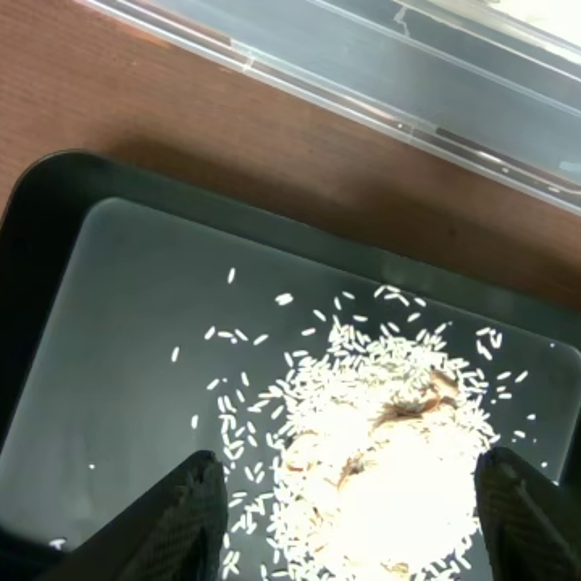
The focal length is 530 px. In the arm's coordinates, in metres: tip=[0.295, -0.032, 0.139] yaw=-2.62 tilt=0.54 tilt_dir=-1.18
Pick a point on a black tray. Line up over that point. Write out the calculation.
Black tray: at (104, 292)
Spot straight below the gripper: (319, 389)
Gap right in the picture: about -0.099 m
Gap up in the picture: about 0.043 m
Picture right, in the arm's axes = (cos(yaw), sin(yaw)) = (cos(-2.62), sin(-2.62)) = (-0.867, -0.498)
Picture up, in the arm's axes = (-sin(yaw), cos(yaw)) = (0.498, -0.867)
Move = gap right * picture right + gap up * picture up = -0.099 * (-0.867, -0.498) + 0.043 * (0.498, -0.867) = (0.107, 0.012) m
New position = tip + move = (0.295, -0.032) + (0.107, 0.012) = (0.402, -0.020) m
Length of the move = sqrt(0.107^2 + 0.012^2) = 0.108 m
Lined up before the move (within 0.02 m)? 0.108 >= 0.02, so no
